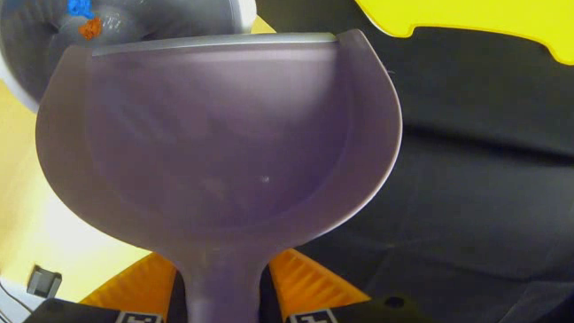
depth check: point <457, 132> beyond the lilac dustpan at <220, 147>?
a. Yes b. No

a. Yes

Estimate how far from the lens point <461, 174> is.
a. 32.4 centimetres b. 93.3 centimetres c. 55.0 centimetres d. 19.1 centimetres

c. 55.0 centimetres

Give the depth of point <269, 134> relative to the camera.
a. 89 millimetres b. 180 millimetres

b. 180 millimetres

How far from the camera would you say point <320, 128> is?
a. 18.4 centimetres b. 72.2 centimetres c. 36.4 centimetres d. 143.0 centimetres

a. 18.4 centimetres

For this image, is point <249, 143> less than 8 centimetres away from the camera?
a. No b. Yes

a. No

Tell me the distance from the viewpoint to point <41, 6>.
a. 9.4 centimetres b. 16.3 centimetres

b. 16.3 centimetres

